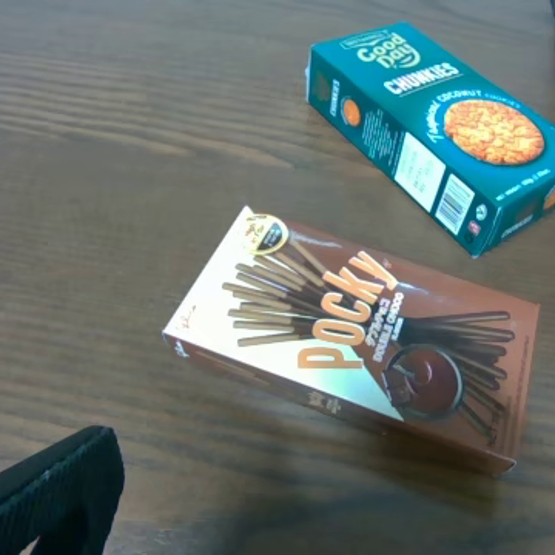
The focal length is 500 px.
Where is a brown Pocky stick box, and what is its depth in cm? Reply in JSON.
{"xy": [390, 344], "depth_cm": 20.7}
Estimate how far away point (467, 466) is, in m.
0.202
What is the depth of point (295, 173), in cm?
29.7
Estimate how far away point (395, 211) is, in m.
0.286
